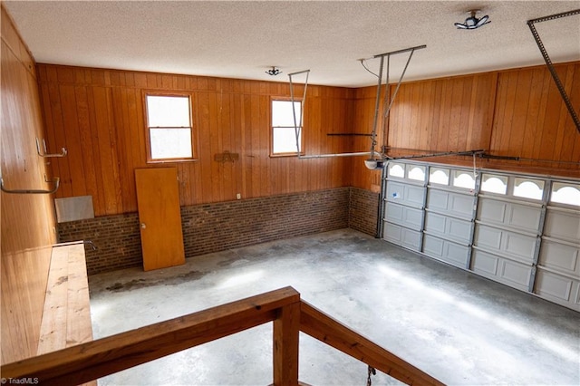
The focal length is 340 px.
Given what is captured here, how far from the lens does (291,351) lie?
119 centimetres

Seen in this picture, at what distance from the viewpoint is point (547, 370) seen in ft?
12.3

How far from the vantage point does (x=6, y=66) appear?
2.31m

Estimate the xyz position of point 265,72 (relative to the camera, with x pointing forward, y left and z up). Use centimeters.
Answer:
(573, 42, 205)

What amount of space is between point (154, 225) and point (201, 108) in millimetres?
2359

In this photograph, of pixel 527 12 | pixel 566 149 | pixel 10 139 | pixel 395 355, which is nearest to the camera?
pixel 395 355

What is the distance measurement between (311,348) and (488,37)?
391 centimetres

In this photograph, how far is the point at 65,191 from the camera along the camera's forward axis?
5.55 meters

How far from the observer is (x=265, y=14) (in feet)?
8.71

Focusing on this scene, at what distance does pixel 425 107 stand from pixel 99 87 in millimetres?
5959

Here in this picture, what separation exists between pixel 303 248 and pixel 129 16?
5519 mm

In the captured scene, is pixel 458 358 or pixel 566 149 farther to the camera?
pixel 566 149

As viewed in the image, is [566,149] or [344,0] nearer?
[344,0]

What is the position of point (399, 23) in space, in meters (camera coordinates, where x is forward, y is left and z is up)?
(2.89, -0.93, 1.45)

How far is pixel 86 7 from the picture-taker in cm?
251

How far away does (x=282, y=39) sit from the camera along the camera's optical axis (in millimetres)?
3449

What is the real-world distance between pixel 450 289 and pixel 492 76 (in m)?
3.58

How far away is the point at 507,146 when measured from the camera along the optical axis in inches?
219

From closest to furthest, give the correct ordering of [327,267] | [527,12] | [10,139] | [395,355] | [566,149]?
[395,355]
[10,139]
[527,12]
[566,149]
[327,267]

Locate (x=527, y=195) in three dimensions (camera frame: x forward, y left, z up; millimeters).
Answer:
(5273, -3714, -35)

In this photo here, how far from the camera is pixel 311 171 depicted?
26.7ft

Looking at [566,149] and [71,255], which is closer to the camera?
[71,255]

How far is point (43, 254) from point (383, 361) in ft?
10.2
